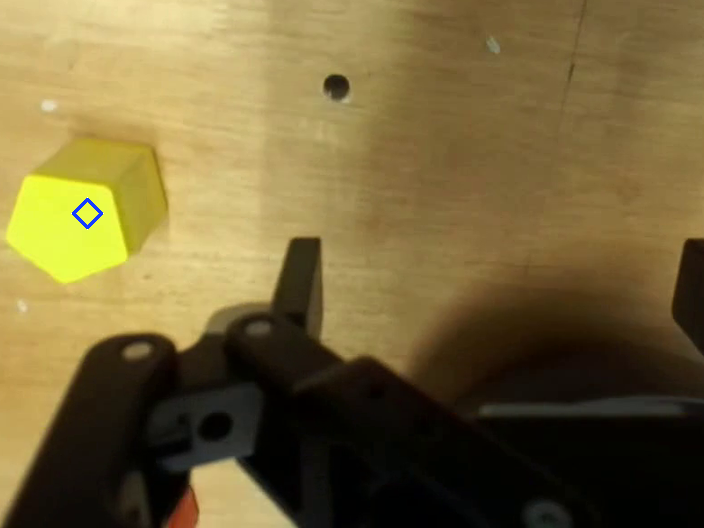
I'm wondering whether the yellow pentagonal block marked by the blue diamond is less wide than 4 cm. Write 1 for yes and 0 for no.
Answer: 0
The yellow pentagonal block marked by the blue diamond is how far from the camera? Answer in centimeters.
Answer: It's roughly 20.7 cm from the lens.
